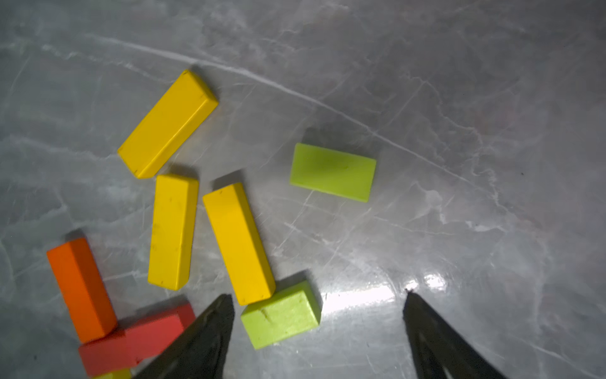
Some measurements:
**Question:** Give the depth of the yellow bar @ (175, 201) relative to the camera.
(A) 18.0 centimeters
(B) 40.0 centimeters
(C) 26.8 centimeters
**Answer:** A

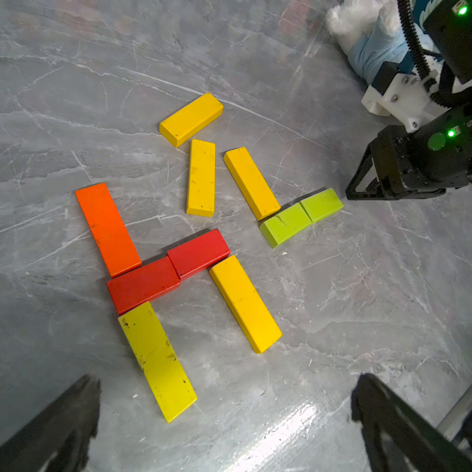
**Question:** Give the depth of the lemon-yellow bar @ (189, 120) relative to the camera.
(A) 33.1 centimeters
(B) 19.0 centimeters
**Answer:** A

